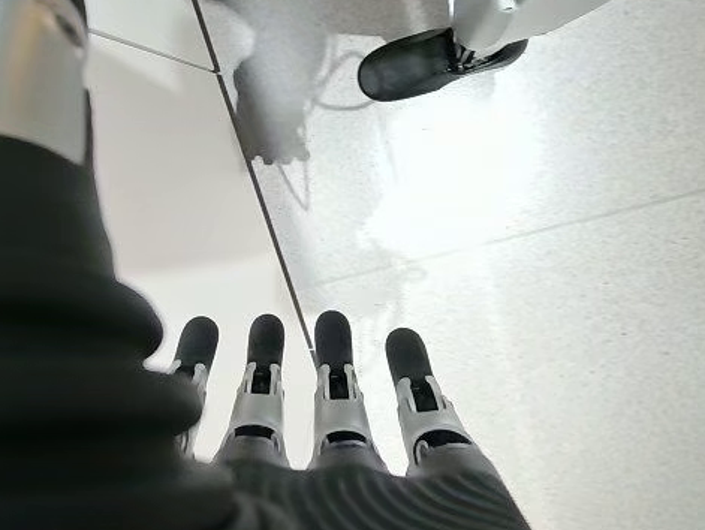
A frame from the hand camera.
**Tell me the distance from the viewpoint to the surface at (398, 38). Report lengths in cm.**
Around 54.7 centimetres.

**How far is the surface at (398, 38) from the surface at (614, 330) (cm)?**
Around 44.2 centimetres.

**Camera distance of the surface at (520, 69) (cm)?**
56.1 centimetres, roughly.

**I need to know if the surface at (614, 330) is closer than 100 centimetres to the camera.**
yep

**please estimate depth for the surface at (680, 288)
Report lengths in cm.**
Approximately 63.7 centimetres.

